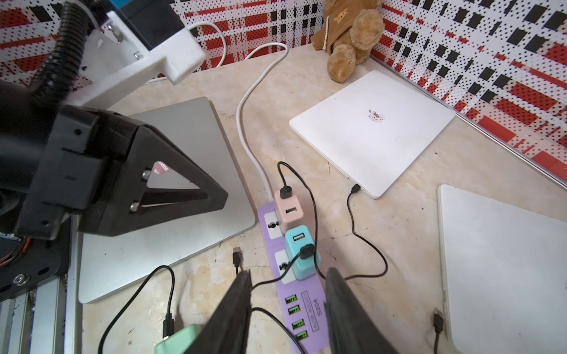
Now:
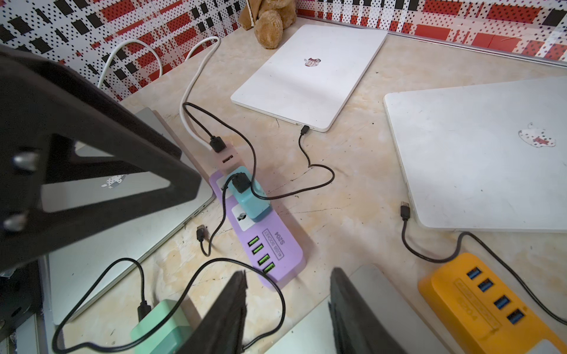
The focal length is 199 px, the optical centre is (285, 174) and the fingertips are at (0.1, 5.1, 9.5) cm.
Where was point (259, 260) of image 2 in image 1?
[293, 322]
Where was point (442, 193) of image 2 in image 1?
[481, 321]
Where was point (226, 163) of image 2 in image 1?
[289, 215]
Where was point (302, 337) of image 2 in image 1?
out of view
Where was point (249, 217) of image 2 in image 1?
[293, 274]
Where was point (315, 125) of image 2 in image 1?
[367, 189]
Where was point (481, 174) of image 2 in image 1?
[523, 317]
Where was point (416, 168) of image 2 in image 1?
[459, 280]
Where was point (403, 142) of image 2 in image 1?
[451, 246]
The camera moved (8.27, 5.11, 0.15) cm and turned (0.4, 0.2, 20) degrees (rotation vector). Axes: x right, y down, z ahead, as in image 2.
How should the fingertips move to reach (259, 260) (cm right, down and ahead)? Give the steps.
In image 1: (293, 322)
Lens distortion: small
With the camera's turn undone = (293, 322) rotated by (-0.4, -0.2, -20) degrees = (343, 312)
Shift in x = 343 − 259 = 84 px
Pixels from centre = 343 − 285 = 58 px
Depth = (focal length × move right − pixels from centre × move ahead) / shift = (199 × 8.27 − 58 × 0.15) / 84 = (1645.73 − 8.7) / 84 = 1637.03 / 84 = 19.5 cm
Right of the camera ≈ -2.6 cm
Down from the camera ≈ 7.9 cm
From the fingertips = (right, down, depth) − fingertips = (-2.6, 7.9, 19.5) − (0.1, 5.1, 9.5) = (-2.7, 2.8, 10.0) cm
Between the fingers? no
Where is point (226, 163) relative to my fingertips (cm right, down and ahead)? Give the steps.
In image 1: (289, 215)
Lens distortion: small
With the camera's turn undone = (289, 215) rotated by (-0.4, -0.2, -20) degrees = (302, 213)
Shift in x = 302 − 226 = 76 px
Pixels from centre = 302 − 285 = 17 px
Depth = (focal length × move right − pixels from centre × move ahead) / shift = (199 × 8.27 − 17 × 0.15) / 76 = (1645.73 − 2.55) / 76 = 1643.18 / 76 = 21.6 cm
Right of the camera = (x − centre x) × depth / focal length = (226 − 285) × 21.6 / 199 = -6.4 cm
Down from the camera = (y − centre y) × depth / focal length = (163 − 174) × 21.6 / 199 = -1.2 cm
From the fingertips = (right, down, depth) − fingertips = (-6.4, -1.2, 21.6) − (0.1, 5.1, 9.5) = (-6.5, -6.3, 12.1) cm
Between the fingers? no
